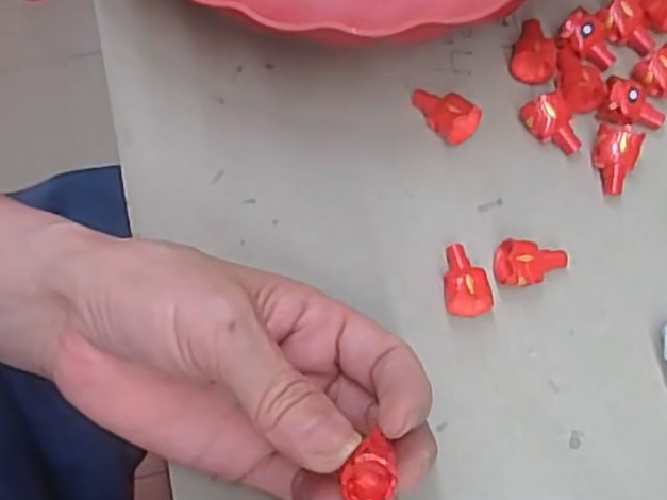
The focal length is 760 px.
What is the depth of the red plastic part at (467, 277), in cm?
27.8
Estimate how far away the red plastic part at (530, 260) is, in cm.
28.0
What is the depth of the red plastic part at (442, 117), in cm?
29.5
